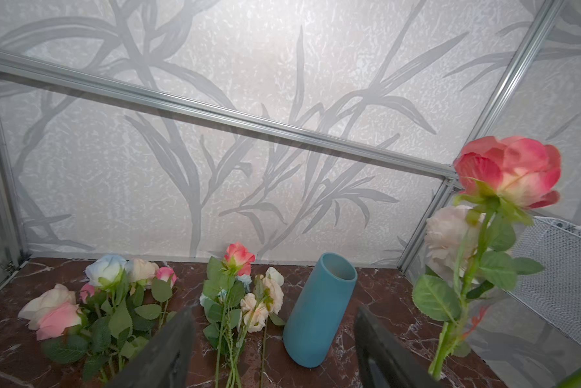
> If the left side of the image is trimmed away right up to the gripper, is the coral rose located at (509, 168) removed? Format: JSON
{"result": "no"}
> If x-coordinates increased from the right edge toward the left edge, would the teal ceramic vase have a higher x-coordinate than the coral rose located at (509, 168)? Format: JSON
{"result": "yes"}
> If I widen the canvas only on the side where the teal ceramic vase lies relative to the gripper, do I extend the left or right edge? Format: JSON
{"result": "right"}
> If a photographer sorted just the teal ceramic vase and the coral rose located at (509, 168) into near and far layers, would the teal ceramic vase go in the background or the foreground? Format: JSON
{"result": "the background"}
